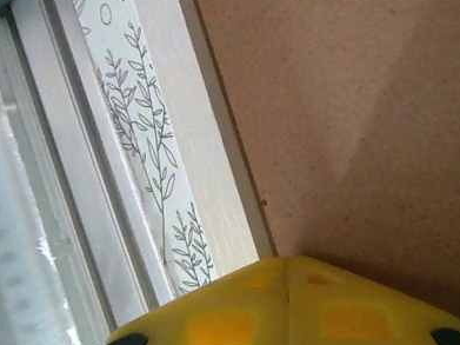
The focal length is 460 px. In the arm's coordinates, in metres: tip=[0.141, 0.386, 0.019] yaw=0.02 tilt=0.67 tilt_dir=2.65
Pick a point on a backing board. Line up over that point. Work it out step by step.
Backing board: pixel (433, 58)
Going straight down, the gripper lands at: (310, 263)
Gap right in the image ≈ 0.025 m
Gap up in the image ≈ 0.045 m
Image right, in the arm's axes = (cos(yaw), sin(yaw)) = (cos(0.02), sin(0.02)) = (1.000, 0.020)
Image up, in the arm's axes = (-sin(yaw), cos(yaw)) = (-0.020, 1.000)
Move = gap right * image right + gap up * image up = 0.025 * (1.000, 0.020) + 0.045 * (-0.020, 1.000) = (0.024, 0.045) m
Target = tip + move = (0.141, 0.386) + (0.024, 0.045) = (0.165, 0.431) m
Distance to move = sqrt(0.024^2 + 0.045^2) = 0.051 m
Lined up before moving (within 0.02 m)? 0.051 >= 0.02, so no
